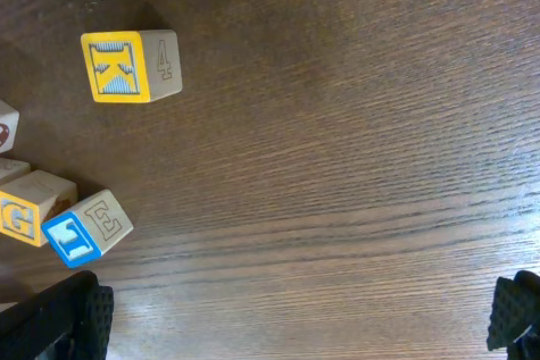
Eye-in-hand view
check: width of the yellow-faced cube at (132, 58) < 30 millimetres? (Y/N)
N
